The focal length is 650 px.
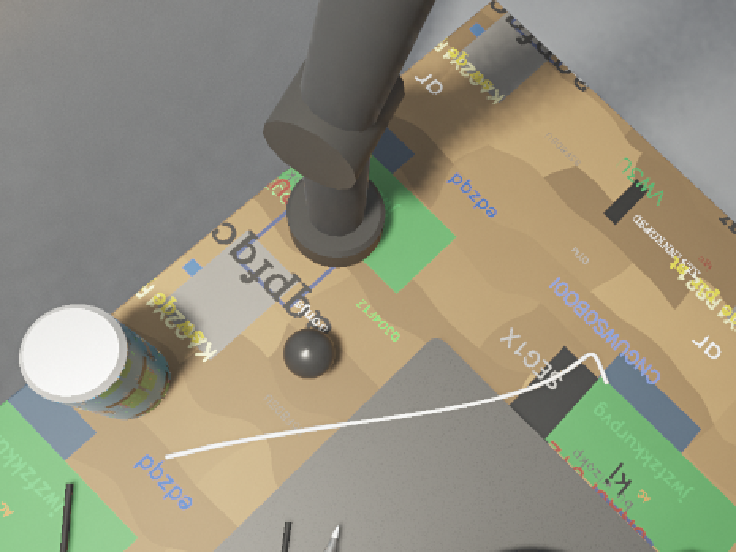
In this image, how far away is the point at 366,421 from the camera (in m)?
0.547

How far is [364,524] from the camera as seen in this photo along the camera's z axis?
52.2cm

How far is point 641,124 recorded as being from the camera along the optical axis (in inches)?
63.14

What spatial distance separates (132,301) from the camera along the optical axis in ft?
1.886

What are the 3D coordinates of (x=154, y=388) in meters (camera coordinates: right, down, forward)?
(-0.164, 0.088, 0.514)

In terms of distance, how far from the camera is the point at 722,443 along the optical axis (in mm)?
557

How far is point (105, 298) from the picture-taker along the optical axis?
963 mm

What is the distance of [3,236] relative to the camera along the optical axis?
0.708m

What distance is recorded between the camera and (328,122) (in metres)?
0.390

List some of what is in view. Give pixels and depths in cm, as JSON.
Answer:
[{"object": "can", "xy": [92, 362], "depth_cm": 43.6}]
